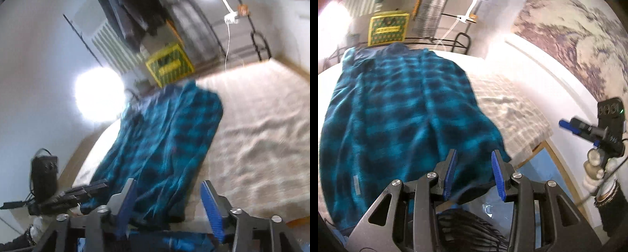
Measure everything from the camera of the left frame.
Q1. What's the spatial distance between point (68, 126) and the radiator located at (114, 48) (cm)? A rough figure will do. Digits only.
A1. 200

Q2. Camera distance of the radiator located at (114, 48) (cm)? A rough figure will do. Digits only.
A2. 121

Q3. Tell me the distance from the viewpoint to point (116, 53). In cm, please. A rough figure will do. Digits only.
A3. 124

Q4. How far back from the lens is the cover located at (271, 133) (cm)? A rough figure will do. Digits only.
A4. 26

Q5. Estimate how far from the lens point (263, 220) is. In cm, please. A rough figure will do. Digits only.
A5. 5

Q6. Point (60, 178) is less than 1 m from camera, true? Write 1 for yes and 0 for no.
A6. 0

